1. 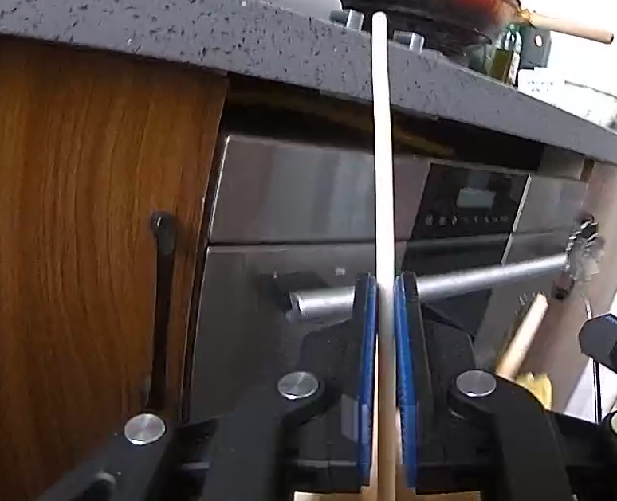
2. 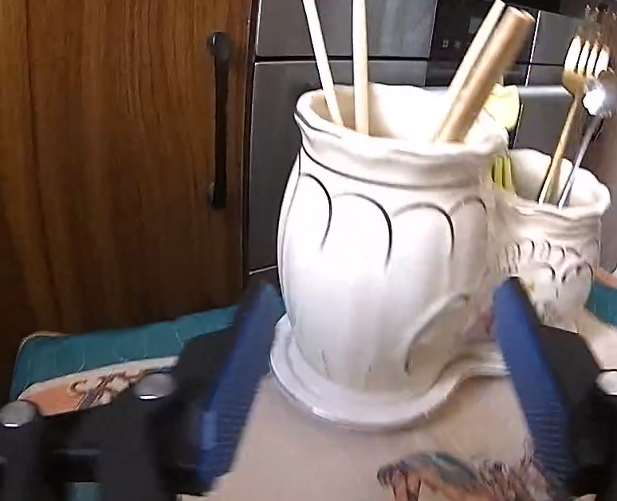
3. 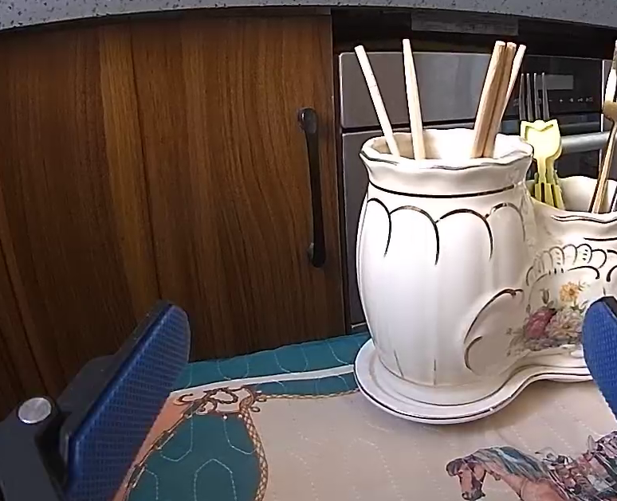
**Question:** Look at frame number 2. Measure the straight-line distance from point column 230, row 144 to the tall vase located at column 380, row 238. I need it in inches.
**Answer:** About 10.7 inches

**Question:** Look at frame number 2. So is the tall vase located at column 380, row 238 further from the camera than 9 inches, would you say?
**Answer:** No

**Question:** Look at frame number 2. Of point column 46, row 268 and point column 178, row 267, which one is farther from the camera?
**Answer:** Point column 178, row 267

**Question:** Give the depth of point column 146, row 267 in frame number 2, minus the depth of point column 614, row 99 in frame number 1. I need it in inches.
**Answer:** -17.1 inches

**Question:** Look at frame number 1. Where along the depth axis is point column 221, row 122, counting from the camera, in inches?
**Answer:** About 12.2 inches

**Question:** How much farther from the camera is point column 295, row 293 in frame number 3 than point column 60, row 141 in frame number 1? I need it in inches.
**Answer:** 9.9 inches

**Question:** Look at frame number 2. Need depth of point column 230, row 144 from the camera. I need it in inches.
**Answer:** About 16.2 inches

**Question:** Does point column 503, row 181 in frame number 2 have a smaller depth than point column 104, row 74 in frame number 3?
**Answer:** Yes

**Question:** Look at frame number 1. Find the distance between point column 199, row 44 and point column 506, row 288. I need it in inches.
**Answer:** About 20.1 inches

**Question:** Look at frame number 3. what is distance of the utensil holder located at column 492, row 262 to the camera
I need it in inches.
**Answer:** About 8.1 inches

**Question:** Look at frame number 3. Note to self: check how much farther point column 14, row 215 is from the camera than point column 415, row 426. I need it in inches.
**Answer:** About 5.0 inches

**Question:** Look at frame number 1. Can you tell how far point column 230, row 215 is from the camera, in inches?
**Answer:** About 13.0 inches

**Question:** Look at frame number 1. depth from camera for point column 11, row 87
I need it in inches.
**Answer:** About 8.5 inches

